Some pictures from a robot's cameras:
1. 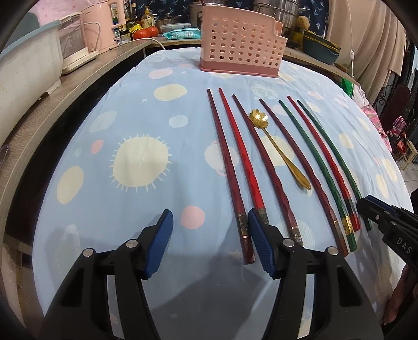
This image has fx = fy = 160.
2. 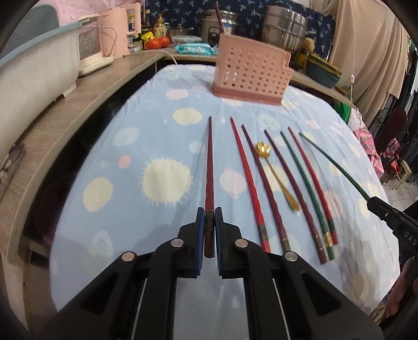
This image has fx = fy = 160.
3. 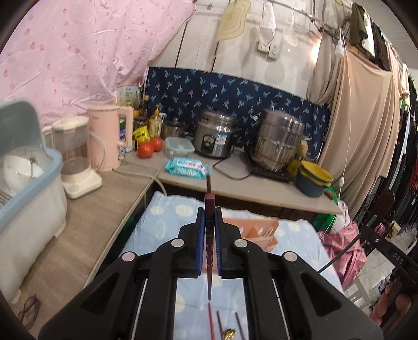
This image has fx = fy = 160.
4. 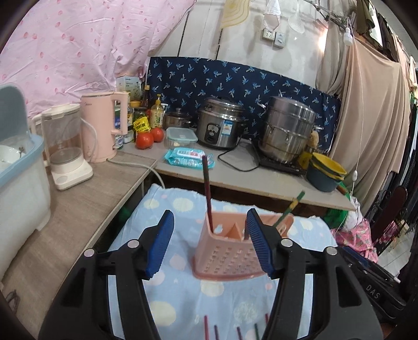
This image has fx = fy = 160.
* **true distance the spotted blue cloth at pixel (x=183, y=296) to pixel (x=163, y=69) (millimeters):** 1197
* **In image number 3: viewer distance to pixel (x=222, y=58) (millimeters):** 994
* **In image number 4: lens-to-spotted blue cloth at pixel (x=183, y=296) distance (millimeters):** 229
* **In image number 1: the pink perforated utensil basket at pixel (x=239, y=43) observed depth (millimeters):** 235
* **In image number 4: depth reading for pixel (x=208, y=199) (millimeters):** 249
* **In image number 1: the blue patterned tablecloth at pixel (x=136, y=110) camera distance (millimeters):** 196
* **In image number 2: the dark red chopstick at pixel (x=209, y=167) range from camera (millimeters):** 196
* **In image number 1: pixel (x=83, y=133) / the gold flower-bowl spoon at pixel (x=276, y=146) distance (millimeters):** 255
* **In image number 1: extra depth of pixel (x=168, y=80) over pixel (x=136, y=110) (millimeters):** 51
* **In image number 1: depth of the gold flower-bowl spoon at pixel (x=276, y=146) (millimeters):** 169
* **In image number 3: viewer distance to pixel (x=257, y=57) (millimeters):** 971
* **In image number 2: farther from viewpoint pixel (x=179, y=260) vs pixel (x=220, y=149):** pixel (x=220, y=149)
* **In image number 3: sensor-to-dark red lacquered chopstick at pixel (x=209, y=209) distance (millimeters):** 113
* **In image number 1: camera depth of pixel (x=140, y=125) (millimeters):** 177
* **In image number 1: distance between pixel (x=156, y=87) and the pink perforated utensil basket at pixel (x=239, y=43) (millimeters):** 179
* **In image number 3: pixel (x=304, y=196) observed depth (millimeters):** 779
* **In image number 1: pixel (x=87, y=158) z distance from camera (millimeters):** 146
